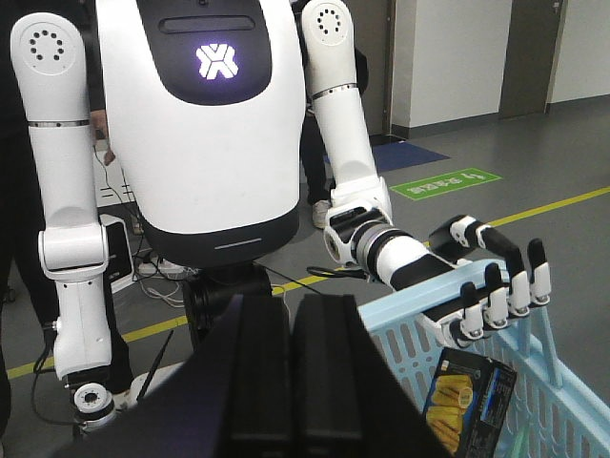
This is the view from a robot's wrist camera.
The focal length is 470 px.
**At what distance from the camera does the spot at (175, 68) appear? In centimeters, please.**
The depth is 61.1 centimeters.

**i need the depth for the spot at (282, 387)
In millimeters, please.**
About 85 millimeters.

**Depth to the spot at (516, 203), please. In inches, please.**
I'd estimate 111.7 inches.

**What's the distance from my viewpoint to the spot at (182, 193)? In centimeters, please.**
The depth is 65.9 centimeters.

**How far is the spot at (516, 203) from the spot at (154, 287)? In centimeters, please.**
They're about 212.8 centimeters apart.

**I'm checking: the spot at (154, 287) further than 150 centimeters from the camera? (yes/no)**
Yes.

